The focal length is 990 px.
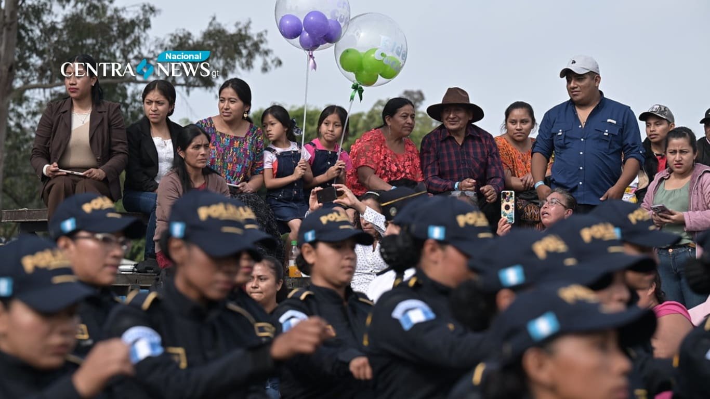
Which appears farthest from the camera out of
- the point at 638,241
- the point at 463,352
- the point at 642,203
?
the point at 642,203

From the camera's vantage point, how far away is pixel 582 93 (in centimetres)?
1028

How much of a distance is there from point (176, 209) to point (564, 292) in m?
2.13

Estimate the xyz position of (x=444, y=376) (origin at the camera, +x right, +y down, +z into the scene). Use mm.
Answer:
(453, 898, 5031)

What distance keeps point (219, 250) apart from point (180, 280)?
12.5 inches

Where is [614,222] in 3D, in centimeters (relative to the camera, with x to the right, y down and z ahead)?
(153, 14, 587)

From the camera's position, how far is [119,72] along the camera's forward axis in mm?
21703

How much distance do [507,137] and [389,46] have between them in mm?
1879

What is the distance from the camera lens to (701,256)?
5359 millimetres

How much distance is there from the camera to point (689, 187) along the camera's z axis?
9734mm

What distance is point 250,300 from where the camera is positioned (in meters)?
5.58

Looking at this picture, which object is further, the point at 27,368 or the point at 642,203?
the point at 642,203

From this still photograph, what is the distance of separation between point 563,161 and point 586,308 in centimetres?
714

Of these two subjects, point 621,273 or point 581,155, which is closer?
point 621,273

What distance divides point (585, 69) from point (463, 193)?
5.80 feet

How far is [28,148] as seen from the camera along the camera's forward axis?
26984mm

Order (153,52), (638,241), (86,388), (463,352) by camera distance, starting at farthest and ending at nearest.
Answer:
(153,52) → (638,241) → (463,352) → (86,388)

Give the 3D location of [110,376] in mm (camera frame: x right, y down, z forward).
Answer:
(-932, 676, 3801)

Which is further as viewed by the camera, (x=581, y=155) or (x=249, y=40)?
(x=249, y=40)

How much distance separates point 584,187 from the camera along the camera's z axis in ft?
33.1

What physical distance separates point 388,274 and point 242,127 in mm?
3852

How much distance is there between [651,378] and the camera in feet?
17.3

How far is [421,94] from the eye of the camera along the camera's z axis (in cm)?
5244
